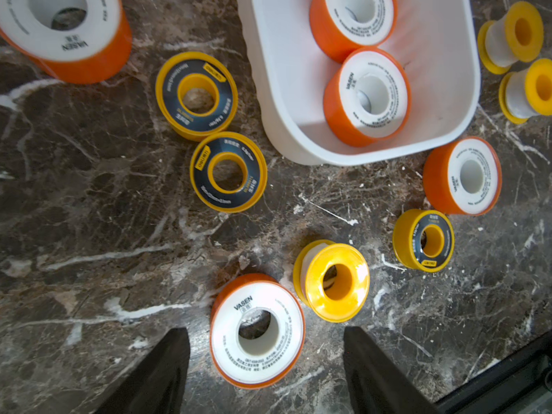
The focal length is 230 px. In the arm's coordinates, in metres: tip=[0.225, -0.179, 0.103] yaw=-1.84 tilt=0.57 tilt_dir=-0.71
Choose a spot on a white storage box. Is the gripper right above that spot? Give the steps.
White storage box: at (431, 43)
Spot straight below the gripper: (237, 285)
Offset right in the picture ≈ 0.151 m
Offset up in the picture ≈ 0.177 m
Picture right, in the arm's axes = (cos(yaw), sin(yaw)) = (cos(-1.84), sin(-1.84)) = (-0.266, -0.964)
Picture up, in the arm's axes = (-sin(yaw), cos(yaw)) = (0.964, -0.266)
Move = offset right * picture right + offset up * picture up = 0.151 * (-0.266, -0.964) + 0.177 * (0.964, -0.266) = (0.130, -0.193) m
Goal = tip + move = (0.225, -0.179) + (0.130, -0.193) = (0.355, -0.372) m
Length of the move = sqrt(0.130^2 + (-0.193)^2) = 0.233 m
Lined up (within 0.02 m)? 0.233 >= 0.02, so no
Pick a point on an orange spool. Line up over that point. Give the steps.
Orange spool: at (351, 25)
Spot straight below the gripper: (237, 285)
Offset right in the picture ≈ 0.090 m
Offset up in the picture ≈ 0.192 m
Picture right, in the arm's axes = (cos(yaw), sin(yaw)) = (cos(-1.84), sin(-1.84)) = (-0.266, -0.964)
Picture up, in the arm's axes = (-sin(yaw), cos(yaw)) = (0.964, -0.266)
Move = offset right * picture right + offset up * picture up = 0.090 * (-0.266, -0.964) + 0.192 * (0.964, -0.266) = (0.161, -0.138) m
Goal = tip + move = (0.225, -0.179) + (0.161, -0.138) = (0.386, -0.317) m
Length of the move = sqrt(0.161^2 + (-0.138)^2) = 0.212 m
Lined up to begin with (within 0.02 m)? 0.212 >= 0.02, so no
